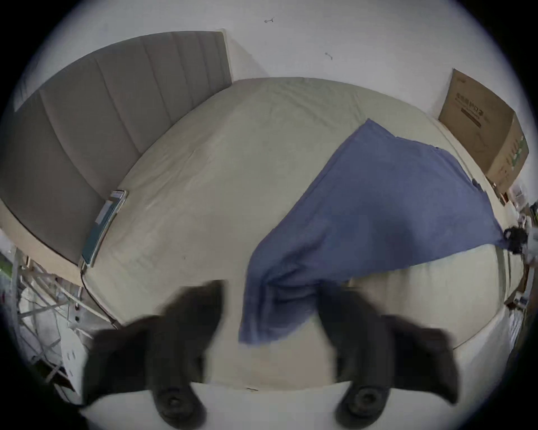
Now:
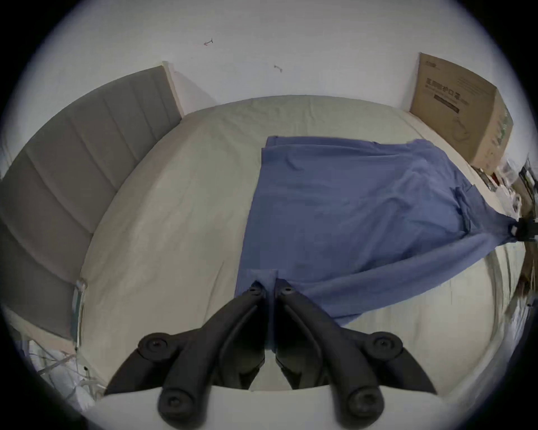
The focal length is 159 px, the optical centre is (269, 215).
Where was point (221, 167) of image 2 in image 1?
[295, 117]
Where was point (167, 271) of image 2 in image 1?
[256, 173]
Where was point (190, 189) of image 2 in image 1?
[270, 125]
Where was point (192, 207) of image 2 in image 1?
[276, 135]
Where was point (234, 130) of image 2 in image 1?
[297, 96]
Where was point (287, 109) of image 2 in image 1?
[338, 91]
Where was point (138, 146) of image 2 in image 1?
[196, 93]
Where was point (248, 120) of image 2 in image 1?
[306, 92]
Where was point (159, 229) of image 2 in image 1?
[243, 146]
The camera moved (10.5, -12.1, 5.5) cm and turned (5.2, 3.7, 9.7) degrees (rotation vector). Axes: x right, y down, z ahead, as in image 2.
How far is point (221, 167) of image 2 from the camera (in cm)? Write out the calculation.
Match in image 1: (295, 117)
Lens distortion: too large to triangulate
Estimated depth ≈ 32.2 cm
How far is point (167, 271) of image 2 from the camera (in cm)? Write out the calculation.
Match in image 1: (256, 173)
Lens distortion: too large to triangulate
Estimated depth ≈ 19.4 cm
